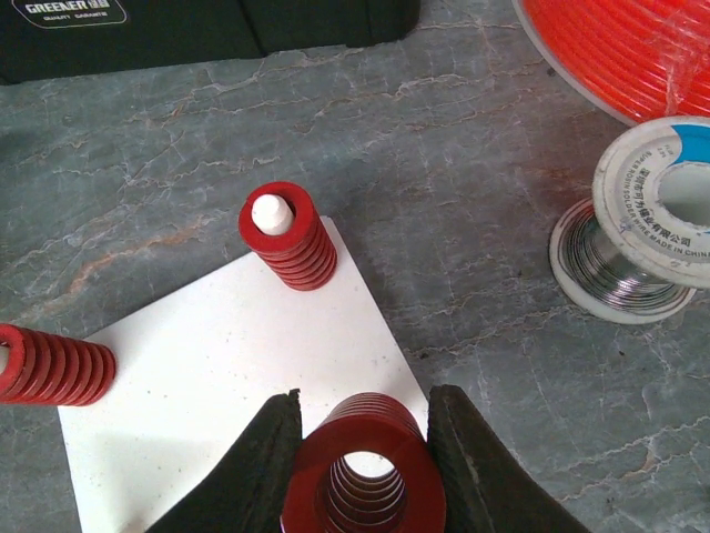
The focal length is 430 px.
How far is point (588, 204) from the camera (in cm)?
20.5
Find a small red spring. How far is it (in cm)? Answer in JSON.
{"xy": [50, 369], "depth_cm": 17.1}
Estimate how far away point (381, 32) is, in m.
0.249
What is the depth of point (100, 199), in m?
0.257
